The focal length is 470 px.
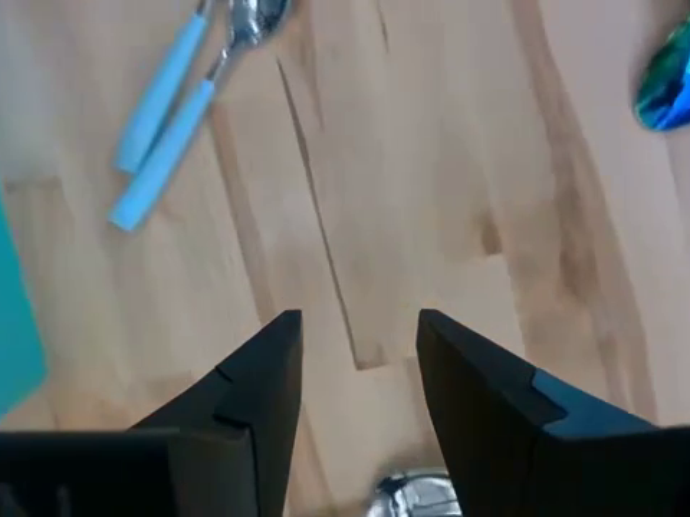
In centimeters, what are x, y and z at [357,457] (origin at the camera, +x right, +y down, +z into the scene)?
(0.6, 10.7, 25.3)

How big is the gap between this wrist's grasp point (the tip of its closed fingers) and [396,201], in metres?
0.141

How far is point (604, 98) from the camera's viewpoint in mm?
233

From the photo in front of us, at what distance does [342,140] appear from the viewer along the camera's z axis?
0.240 meters

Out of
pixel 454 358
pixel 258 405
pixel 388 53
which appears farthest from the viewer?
pixel 388 53

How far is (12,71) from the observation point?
0.244 metres

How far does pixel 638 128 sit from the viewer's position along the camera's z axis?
0.233 m

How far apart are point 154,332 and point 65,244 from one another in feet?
0.225

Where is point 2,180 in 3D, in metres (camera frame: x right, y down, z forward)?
(-0.189, -0.043, 0.249)

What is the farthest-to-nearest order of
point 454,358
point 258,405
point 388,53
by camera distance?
point 388,53
point 454,358
point 258,405

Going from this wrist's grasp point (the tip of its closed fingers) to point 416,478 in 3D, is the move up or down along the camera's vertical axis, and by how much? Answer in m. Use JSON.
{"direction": "down", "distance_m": 0.096}

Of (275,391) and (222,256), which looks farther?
(222,256)

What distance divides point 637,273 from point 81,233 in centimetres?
29.1

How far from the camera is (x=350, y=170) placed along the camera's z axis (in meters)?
0.241

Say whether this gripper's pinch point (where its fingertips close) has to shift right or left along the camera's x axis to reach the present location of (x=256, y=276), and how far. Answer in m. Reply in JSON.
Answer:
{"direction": "left", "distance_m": 0.054}

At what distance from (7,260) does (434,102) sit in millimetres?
241

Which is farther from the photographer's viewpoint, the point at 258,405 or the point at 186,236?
the point at 186,236

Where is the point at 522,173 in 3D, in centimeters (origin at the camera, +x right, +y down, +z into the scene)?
(8.9, -4.3, 23.7)

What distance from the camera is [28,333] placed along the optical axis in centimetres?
24.8

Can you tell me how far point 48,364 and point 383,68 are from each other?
244mm

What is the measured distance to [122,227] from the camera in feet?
0.786

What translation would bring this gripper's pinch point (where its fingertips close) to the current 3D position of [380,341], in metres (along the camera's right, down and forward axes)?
(0.012, 0.025, 0.138)

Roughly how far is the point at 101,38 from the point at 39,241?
11.5 cm

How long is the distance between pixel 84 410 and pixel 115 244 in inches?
3.78

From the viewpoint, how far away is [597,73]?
0.761 ft

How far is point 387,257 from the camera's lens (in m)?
0.244
